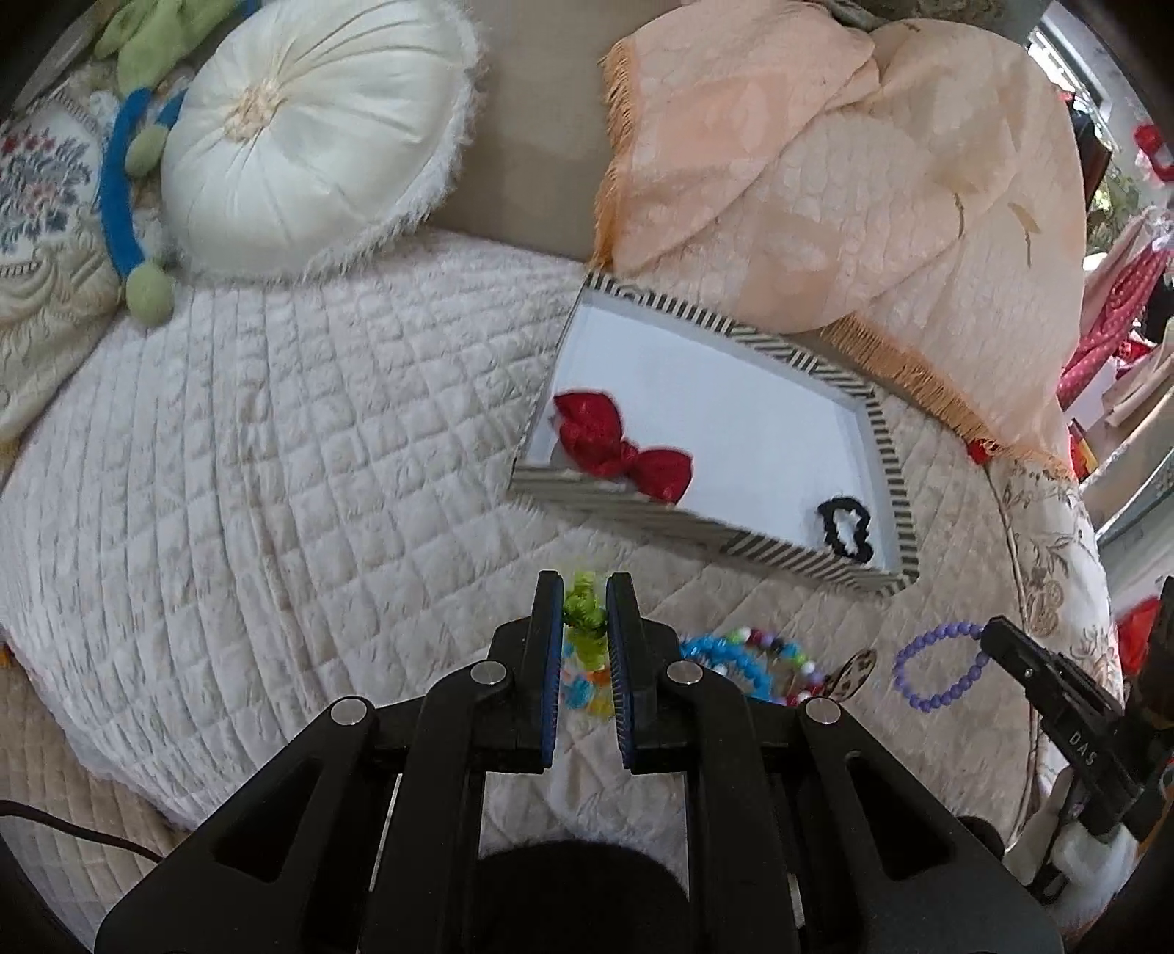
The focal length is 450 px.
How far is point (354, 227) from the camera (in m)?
0.329
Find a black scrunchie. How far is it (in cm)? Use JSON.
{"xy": [850, 505], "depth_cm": 33.5}
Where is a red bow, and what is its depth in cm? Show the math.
Location: (593, 442)
Endpoints: (554, 402), (681, 496)
Apparent size = √((681 − 554)² + (496 − 402)²) = 158 px
Physical size ≈ 10.7 cm
Depth = focal length × physical size / apparent size = 450 × 10.7 / 158 = 30.5 cm
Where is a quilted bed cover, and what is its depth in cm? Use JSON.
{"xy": [258, 514], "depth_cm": 23.1}
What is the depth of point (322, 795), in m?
0.044
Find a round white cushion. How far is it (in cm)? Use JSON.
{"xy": [315, 137], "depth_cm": 26.1}
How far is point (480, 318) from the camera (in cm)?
37.7
